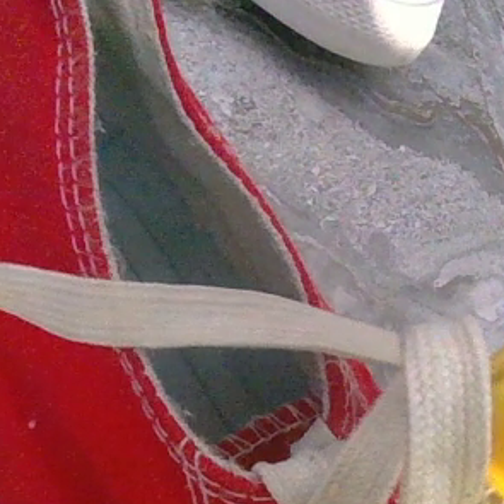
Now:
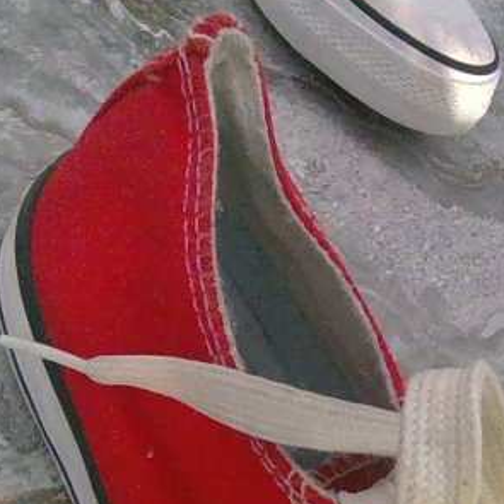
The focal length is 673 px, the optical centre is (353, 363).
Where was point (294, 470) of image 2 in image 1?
[188, 438]
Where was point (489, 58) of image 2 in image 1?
out of view
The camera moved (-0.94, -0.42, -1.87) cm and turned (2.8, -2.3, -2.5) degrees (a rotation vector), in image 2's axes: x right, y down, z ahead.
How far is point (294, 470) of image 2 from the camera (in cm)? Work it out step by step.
In image 1: (188, 438)
Lens distortion: small
With the camera's turn undone = (188, 438) rotated by (-2.8, 2.3, 2.5) degrees = (212, 464)
Shift in x = 212 - 294 = -82 px
Pixels from centre = 212 - 353 = -141 px
Depth = (focal length * move right - pixels from centre * move ahead) / shift = (673 * (-0.94) - (-141) * (-1.87)) / (-82) = (-632.62 - 263.67) / (-82) = -896.29 / (-82) = 10.9 cm
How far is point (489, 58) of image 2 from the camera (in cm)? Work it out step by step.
In image 1: out of view, so can't triangulate
Depth by eye ≈ 24.3 cm
